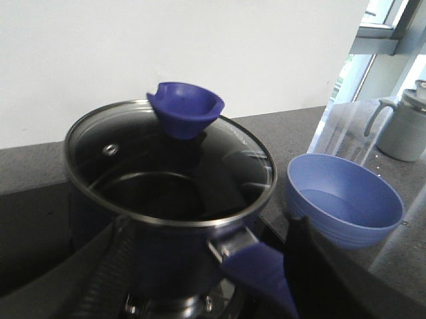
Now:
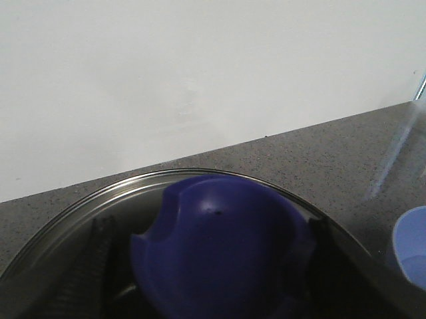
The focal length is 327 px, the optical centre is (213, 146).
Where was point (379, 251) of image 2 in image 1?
[287, 190]
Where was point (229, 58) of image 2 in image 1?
[188, 54]
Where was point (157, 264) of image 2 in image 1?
[154, 104]
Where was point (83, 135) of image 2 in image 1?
[77, 100]
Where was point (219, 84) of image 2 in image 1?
[180, 73]
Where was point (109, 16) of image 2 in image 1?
[106, 14]
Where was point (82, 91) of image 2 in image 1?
[81, 65]
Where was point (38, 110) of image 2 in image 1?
[48, 76]
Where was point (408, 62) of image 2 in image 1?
[321, 73]
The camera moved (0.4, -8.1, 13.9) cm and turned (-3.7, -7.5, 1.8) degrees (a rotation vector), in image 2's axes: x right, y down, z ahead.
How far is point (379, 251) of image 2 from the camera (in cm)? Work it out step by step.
Same point in image 1: (287, 190)
Lens distortion: small
Corrected for the turn = (287, 190) rotated by (3.7, 7.5, -1.8) degrees = (334, 167)
Disparity in y = 167 - 251 = -84 px
Pixels from centre = 167 - 146 = 21 px
Depth = (focal length · move down - pixels from centre · move ahead) / disparity = (327 · (-8.1) - 21 · 13.9) / (-84) = (-2648.7 - 291.9) / (-84) = -2940.6 / (-84) = 35.0 cm
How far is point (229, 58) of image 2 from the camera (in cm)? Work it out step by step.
Same point in image 1: (188, 54)
Lens distortion: small
Corrected for the turn = (188, 54) rotated by (3.7, 7.5, -1.8) degrees = (228, 31)
Disparity in y = 31 - 58 = -27 px
Pixels from centre = 31 - 146 = -115 px
Depth = (focal length · move down - pixels from centre · move ahead) / disparity = (327 · (-8.1) - (-115) · 13.9) / (-27) = (-2648.7 - (-1598.5)) / (-27) = -1050.2 / (-27) = 38.9 cm
